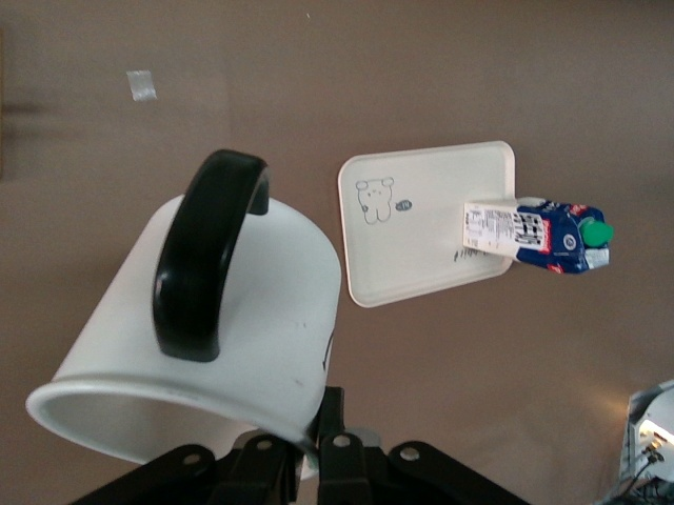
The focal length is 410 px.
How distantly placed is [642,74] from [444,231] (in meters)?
0.494

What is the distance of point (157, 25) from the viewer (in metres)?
0.446

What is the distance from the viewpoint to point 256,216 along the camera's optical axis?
5.99 inches

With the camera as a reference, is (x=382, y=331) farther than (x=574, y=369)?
No

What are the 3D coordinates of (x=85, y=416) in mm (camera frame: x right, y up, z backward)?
(-89, -55, -141)

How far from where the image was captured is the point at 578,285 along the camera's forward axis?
2.562ft

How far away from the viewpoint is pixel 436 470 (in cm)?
10.1

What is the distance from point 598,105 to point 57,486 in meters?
0.995

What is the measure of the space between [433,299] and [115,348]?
1.933 ft

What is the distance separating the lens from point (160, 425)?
0.167 meters

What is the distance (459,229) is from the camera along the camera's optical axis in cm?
64.7

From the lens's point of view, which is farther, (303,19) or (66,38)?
(303,19)

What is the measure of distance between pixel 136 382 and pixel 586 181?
822 mm

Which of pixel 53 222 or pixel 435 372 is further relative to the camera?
pixel 435 372

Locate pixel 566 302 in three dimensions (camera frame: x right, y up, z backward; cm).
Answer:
(43.2, -8.7, -77.6)

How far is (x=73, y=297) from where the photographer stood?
0.467m

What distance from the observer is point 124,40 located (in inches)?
17.22

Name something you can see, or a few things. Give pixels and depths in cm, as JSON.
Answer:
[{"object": "tray", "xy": [421, 263], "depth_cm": 63.3}, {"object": "milk", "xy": [537, 235], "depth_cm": 53.1}, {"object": "cup", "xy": [242, 337], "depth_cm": 11.7}]
